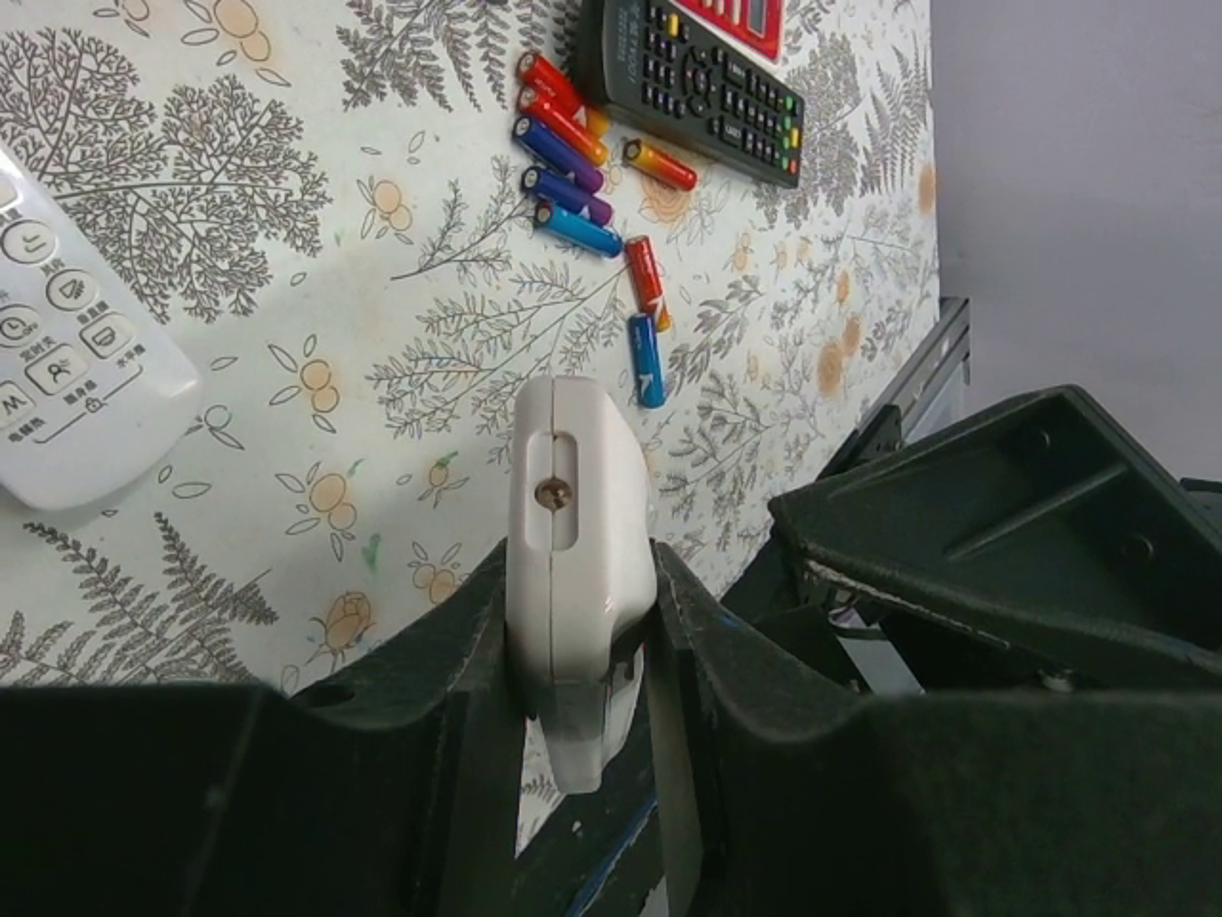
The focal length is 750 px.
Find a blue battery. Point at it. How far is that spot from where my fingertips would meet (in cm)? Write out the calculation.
Where the fingertips would meet: pixel (589, 556), depth: about 14.9 cm
Blue battery: pixel (642, 339), depth: about 33.3 cm
Forward = object depth - fingertip depth = 33.3 - 14.9 = 18.4 cm
Right of the fingertips: about 2.2 cm
Down from the fingertips: about -7.4 cm
Straight-line distance = sqrt(forward^2 + right^2 + down^2) = sqrt(18.4^2 + 2.2^2 + (-7.4)^2) = 20.0 cm
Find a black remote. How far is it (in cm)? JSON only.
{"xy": [663, 75], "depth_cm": 28.8}
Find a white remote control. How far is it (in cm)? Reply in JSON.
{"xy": [100, 392], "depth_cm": 16.2}
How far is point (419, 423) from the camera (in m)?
0.256
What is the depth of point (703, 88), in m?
0.313
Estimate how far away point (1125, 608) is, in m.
0.152
